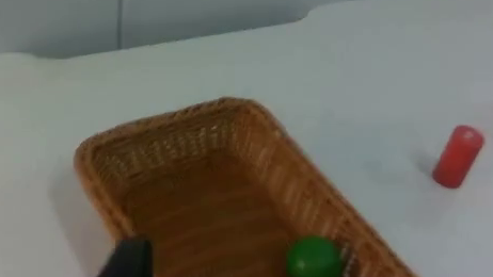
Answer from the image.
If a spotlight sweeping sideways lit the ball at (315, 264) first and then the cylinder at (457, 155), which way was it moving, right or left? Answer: Right.
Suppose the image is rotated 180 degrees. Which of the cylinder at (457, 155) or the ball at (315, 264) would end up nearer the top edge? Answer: The ball.
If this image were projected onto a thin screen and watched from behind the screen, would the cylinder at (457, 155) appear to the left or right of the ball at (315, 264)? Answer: Left.
